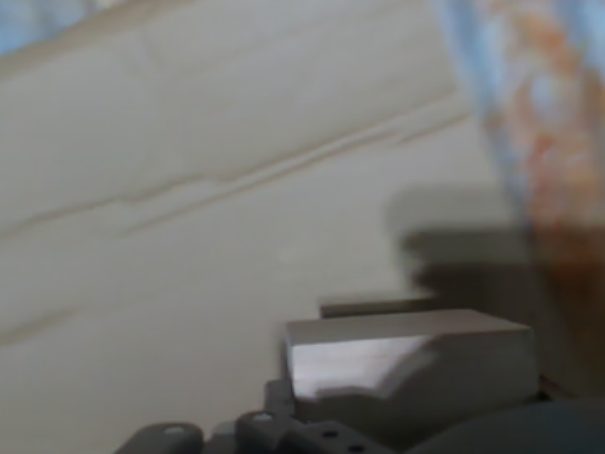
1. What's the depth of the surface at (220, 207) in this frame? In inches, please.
Maybe 13.5 inches.
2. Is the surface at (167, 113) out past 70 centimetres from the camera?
No
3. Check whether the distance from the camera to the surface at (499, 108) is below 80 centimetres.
Yes
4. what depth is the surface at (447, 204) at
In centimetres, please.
Roughly 33.8 centimetres from the viewpoint.
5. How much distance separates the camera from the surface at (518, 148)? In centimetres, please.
The surface at (518, 148) sits about 34.2 centimetres away.
